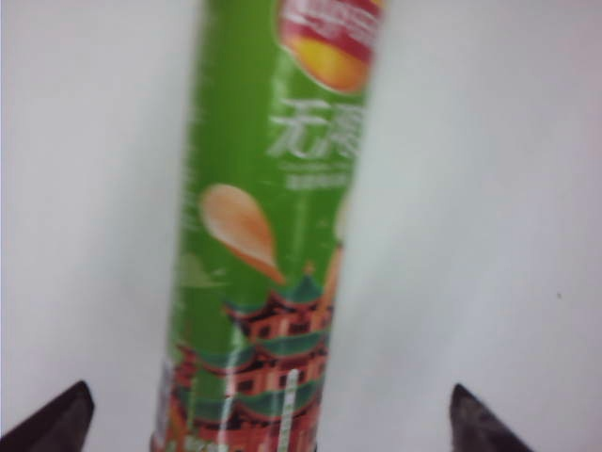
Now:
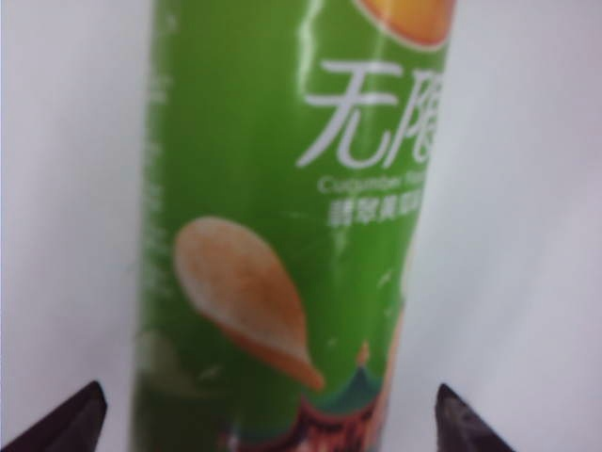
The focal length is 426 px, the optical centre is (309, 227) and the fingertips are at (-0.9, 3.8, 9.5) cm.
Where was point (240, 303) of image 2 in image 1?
[237, 231]
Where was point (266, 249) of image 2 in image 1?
[251, 201]
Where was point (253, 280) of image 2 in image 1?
[244, 218]
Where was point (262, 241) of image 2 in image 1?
[249, 197]
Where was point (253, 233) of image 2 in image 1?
[244, 192]
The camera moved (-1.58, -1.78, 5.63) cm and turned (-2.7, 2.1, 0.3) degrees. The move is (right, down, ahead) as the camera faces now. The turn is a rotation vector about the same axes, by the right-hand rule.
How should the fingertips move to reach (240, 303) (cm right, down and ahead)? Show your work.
Match in image 1: (237, 231)
Lens distortion: small
Without the rotation = (237, 231) rotated by (2.7, -2.1, -0.3) degrees = (221, 211)
Parallax in y = 211 - 303 = -92 px
Pixels from centre = 211 - 227 = -16 px
Depth = (focal length × move down - pixels from centre × move ahead) / parallax = (426 × (-1.78) - (-16) × 5.63) / (-92) = (-758.28 - (-90.08)) / (-92) = -668.2 / (-92) = 7.3 cm
Right of the camera = (x - centre x) × depth / focal length = (240 - 309) × 7.3 / 426 = -1.2 cm
Down from the camera = (y - centre y) × depth / focal length = (303 - 227) × 7.3 / 426 = 1.3 cm
From the fingertips = (right, down, depth) - fingertips = (-1.2, 1.3, 7.3) - (-0.9, 3.8, 9.5) = (-0.3, -2.5, -2.2) cm
Between the fingers? no
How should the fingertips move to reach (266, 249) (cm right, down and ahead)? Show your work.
Match in image 1: (251, 201)
Lens distortion: small
Without the rotation = (251, 201) rotated by (2.7, -2.1, -0.3) degrees = (235, 181)
Parallax in y = 181 - 249 = -68 px
Pixels from centre = 181 - 227 = -46 px
Depth = (focal length × move down - pixels from centre × move ahead) / parallax = (426 × (-1.78) - (-46) × 5.63) / (-68) = (-758.28 - (-258.98)) / (-68) = -499.3 / (-68) = 7.3 cm
Right of the camera = (x - centre x) × depth / focal length = (266 - 309) × 7.3 / 426 = -0.7 cm
Down from the camera = (y - centre y) × depth / focal length = (249 - 227) × 7.3 / 426 = 0.4 cm
From the fingertips = (right, down, depth) - fingertips = (-0.7, 0.4, 7.3) - (-0.9, 3.8, 9.5) = (0.2, -3.4, -2.2) cm
Between the fingers? no
